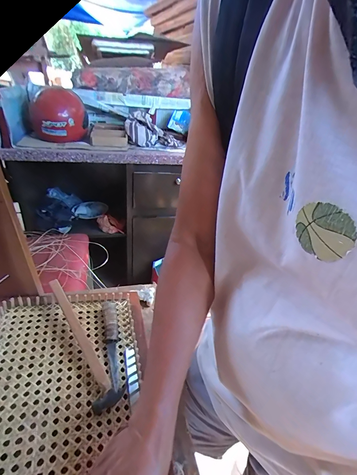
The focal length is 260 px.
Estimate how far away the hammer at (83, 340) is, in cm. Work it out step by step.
Edges: (55, 279), (100, 413)
Actual size across the view ≈ 26.8 cm
Size in pixels = √((100 − 55)² + (413 − 279)²) = 141 px
Distance = focal length × actual size / size in pixels = 260 × 26.8 / 141 = 49.4 cm
